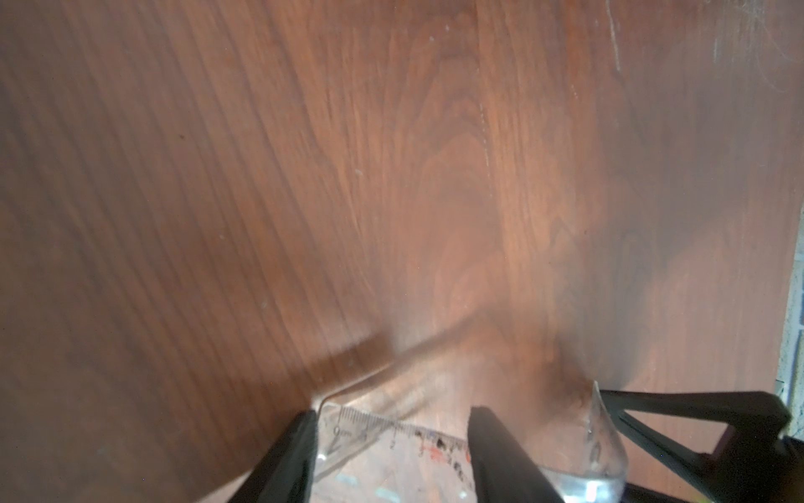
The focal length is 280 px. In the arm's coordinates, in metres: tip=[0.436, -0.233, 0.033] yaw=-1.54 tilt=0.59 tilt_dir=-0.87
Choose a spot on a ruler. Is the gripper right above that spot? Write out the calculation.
Ruler: pixel (381, 460)
Spot straight below the gripper: (377, 388)
Error right in the image ~ -0.001 m
Error up in the image ~ -0.026 m
Image right, in the arm's axes = (cos(yaw), sin(yaw)) = (cos(-1.54), sin(-1.54)) = (0.031, -1.000)
Image up, in the arm's axes = (-sin(yaw), cos(yaw)) = (1.000, 0.031)
Move = error right * image right + error up * image up = -0.001 * (0.031, -1.000) + (-0.026) * (1.000, 0.031) = (-0.026, 0.000) m
Goal = tip + move = (0.436, -0.233) + (-0.026, 0.000) = (0.410, -0.233) m
Distance to move = sqrt((-0.026)**2 + 0.000**2) = 0.026 m
Lined up (within 0.02 m)? 0.026 >= 0.02, so no
